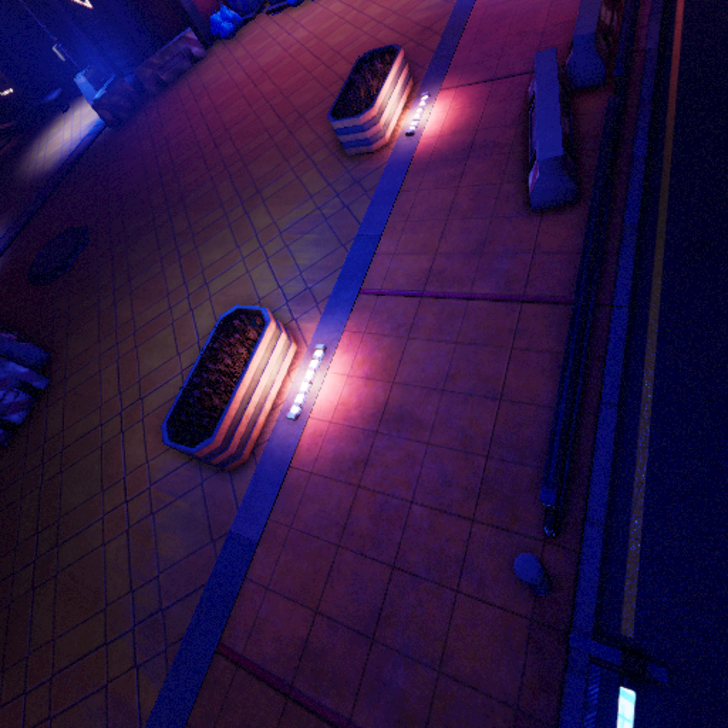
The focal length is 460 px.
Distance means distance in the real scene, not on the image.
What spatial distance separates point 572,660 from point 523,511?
4.13 feet

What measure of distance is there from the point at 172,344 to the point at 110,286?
333cm

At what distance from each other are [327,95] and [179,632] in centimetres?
1097

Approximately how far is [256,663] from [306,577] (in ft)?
3.23

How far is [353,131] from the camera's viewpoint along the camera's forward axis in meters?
8.39

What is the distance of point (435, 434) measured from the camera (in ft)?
18.2

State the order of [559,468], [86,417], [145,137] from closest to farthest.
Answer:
[559,468]
[86,417]
[145,137]

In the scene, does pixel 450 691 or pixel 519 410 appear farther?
pixel 519 410

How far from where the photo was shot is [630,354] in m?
5.31

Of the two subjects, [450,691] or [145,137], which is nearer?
[450,691]

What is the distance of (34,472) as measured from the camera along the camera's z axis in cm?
805

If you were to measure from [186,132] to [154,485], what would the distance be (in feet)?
34.9

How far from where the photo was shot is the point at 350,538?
17.5 ft

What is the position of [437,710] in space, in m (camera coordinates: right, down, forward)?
(0.65, 3.11, 4.29)

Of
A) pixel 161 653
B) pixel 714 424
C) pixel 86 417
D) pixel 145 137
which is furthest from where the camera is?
pixel 145 137

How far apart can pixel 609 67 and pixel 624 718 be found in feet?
28.6

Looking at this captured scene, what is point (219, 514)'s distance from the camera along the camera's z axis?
6.16 meters

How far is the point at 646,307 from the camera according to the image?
5.49m

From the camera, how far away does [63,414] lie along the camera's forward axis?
8559mm

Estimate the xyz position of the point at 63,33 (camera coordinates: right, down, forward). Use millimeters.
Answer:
(-12028, -13225, 17151)

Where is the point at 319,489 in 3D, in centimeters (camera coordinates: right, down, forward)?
(-57, 156, 577)

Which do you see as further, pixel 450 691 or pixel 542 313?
pixel 542 313

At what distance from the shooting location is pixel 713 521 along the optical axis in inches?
171
